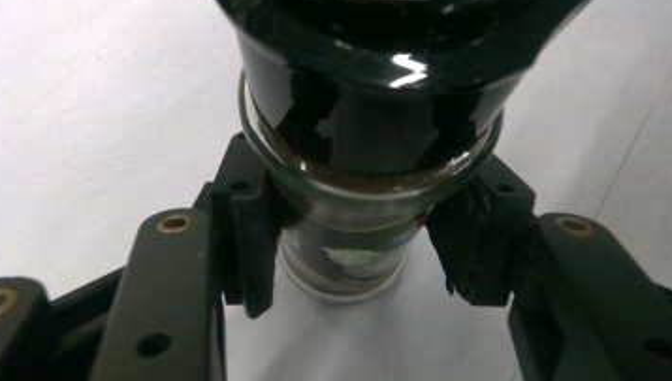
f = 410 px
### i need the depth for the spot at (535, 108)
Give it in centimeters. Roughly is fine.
16 centimeters

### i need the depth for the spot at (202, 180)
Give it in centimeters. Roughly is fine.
15 centimeters

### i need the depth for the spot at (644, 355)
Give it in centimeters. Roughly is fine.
3 centimeters

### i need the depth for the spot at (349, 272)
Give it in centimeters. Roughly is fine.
9 centimeters

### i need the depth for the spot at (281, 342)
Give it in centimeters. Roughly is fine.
12 centimeters

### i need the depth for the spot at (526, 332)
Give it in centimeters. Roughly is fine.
5 centimeters

